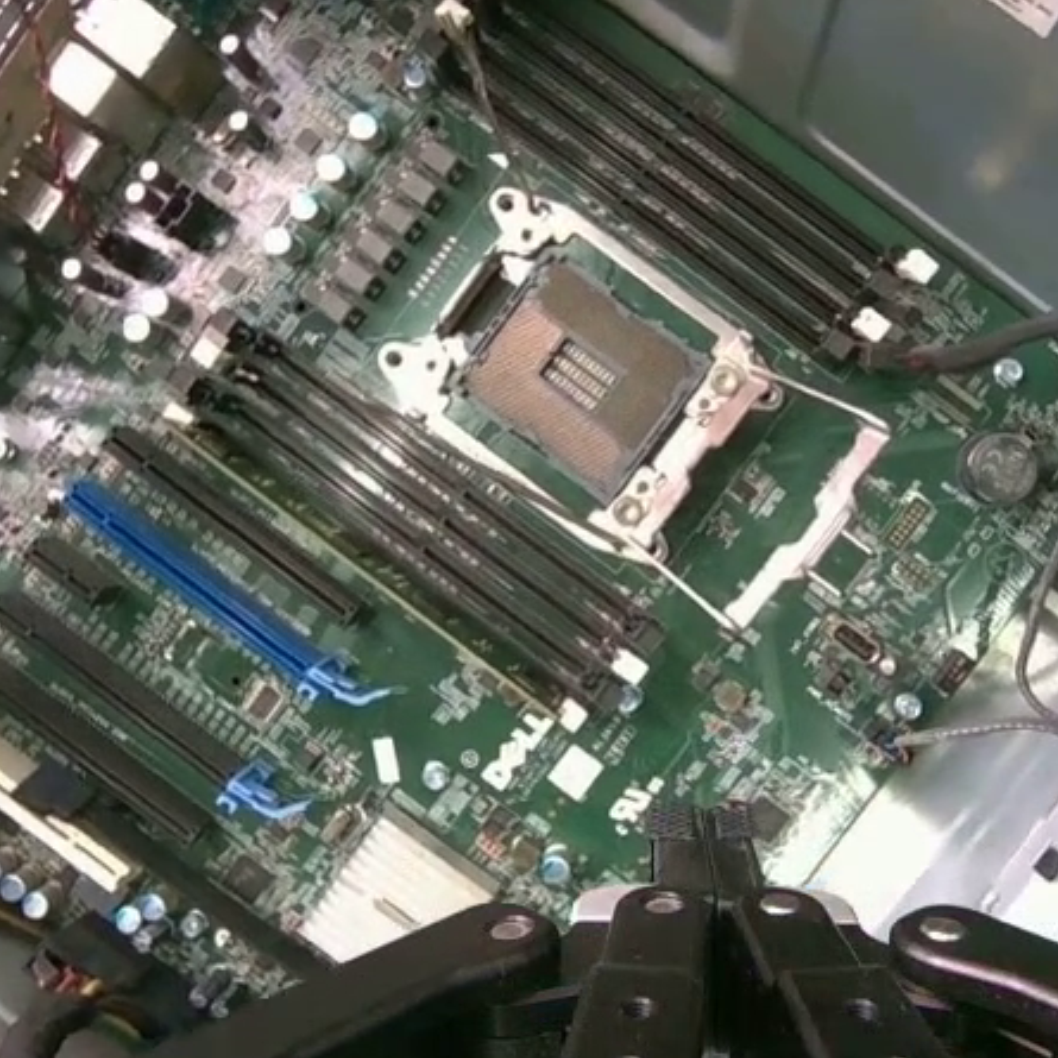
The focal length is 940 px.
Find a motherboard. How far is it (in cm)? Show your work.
Position in the image: (441, 500)
Endpoints: (116, 930), (711, 86)
Size in pixels = √((711 − 116)² + (930 − 86)²) = 1033 px
Real size ≈ 30.5 cm
Distance from the camera = focal length × real size / size in pixels = 940 × 30.5 / 1033 = 27.8 cm
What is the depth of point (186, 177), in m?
0.277
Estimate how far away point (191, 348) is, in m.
0.277
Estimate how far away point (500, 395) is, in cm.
27.3
